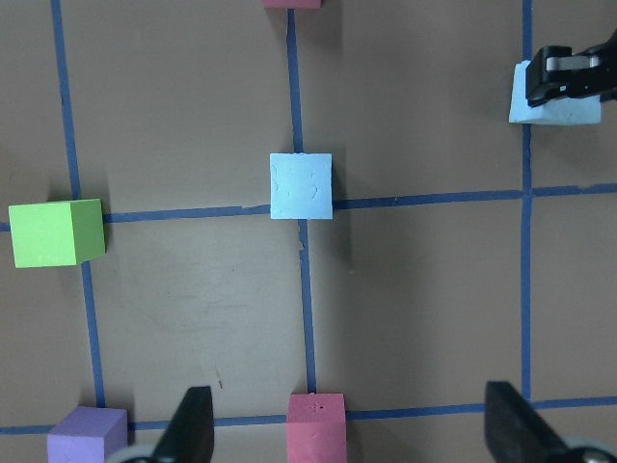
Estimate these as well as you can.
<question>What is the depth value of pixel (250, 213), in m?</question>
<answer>approx. 0.480 metres</answer>
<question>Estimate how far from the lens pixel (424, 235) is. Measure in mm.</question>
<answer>approx. 481 millimetres</answer>
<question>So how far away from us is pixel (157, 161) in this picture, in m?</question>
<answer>approx. 0.474 metres</answer>
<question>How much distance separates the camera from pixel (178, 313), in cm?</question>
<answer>approx. 49.4 centimetres</answer>
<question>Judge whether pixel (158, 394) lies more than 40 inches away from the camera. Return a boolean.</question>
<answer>false</answer>
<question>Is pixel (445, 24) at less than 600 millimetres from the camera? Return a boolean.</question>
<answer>true</answer>
